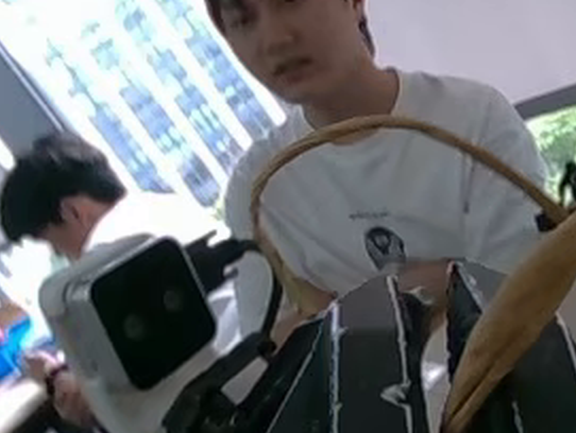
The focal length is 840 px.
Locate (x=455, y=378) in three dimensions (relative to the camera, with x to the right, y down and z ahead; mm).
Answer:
(15, 14, 72)

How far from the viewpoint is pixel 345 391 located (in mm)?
70

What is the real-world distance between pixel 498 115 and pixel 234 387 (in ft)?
2.38

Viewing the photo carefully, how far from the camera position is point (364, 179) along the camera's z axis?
36.41 inches

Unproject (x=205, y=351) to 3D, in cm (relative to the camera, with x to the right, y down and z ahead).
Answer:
(-2.7, 4.5, 28.3)

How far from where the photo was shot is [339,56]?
3.003 ft

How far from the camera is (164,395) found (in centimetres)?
26.9

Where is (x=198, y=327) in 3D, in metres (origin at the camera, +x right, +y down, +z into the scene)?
(-0.029, 0.036, 0.276)

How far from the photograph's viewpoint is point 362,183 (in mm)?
927

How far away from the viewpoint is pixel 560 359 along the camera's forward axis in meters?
0.07

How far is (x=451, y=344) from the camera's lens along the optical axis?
8.1cm

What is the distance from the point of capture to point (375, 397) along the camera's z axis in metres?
0.07

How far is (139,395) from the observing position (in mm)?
270
